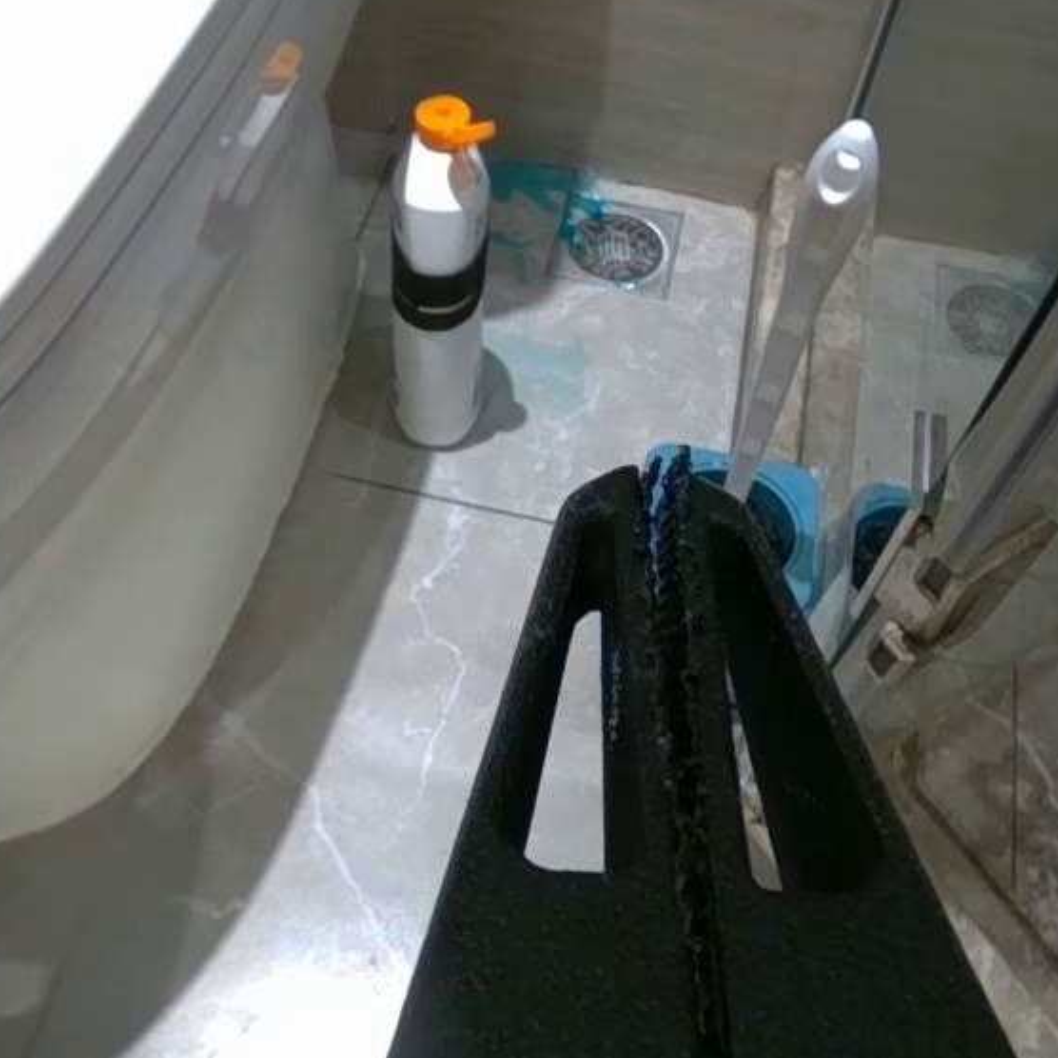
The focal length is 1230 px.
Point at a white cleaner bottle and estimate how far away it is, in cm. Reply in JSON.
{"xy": [442, 286], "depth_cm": 70.0}
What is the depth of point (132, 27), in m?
0.408
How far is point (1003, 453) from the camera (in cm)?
37.5
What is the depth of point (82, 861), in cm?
67.6
